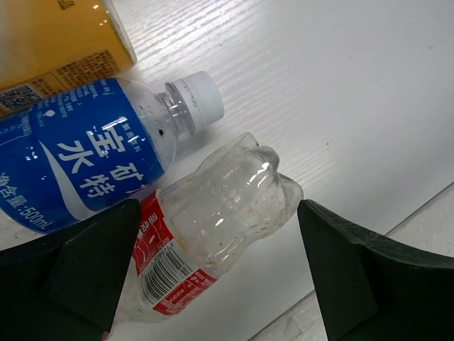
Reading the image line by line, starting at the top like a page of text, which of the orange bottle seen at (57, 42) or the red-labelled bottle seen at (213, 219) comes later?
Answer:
the red-labelled bottle
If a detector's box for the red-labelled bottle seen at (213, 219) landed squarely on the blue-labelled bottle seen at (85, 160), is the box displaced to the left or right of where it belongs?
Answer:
left
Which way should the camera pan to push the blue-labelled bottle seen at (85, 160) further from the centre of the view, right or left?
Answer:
right
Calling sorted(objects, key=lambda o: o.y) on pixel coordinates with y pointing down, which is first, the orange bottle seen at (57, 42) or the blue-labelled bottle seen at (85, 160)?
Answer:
the orange bottle
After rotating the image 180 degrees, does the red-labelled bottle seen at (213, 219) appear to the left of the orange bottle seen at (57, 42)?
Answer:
yes
